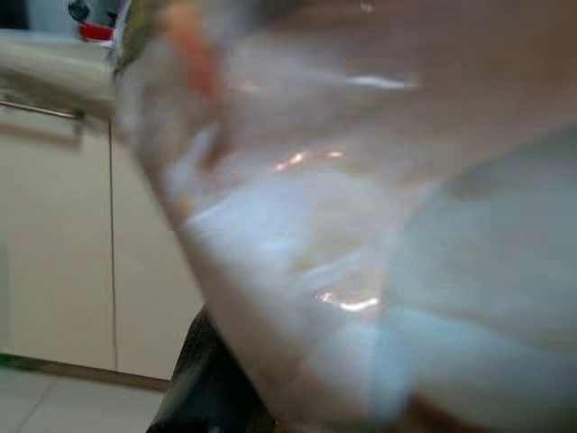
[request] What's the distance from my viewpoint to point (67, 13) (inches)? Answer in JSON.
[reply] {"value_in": 41.7}
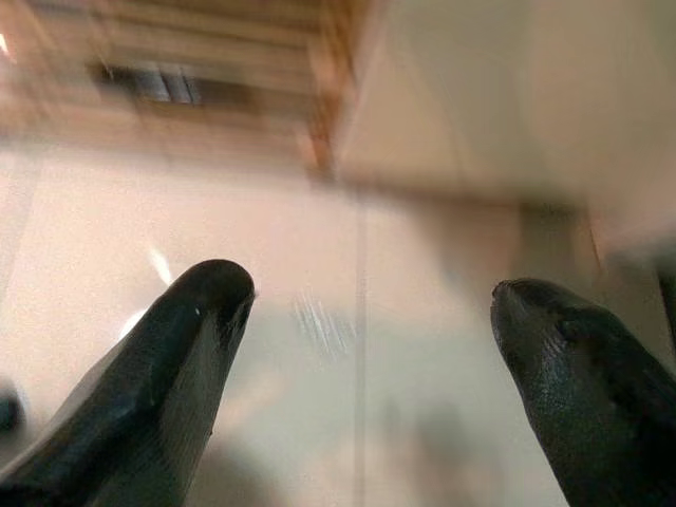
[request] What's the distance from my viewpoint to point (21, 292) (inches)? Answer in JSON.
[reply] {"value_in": 25.1}
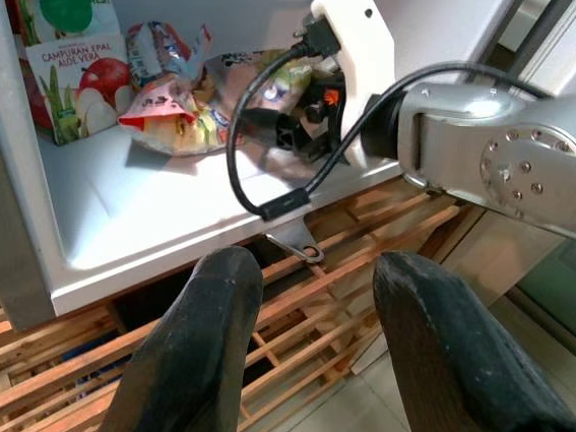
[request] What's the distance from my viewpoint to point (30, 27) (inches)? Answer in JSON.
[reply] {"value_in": 9.9}
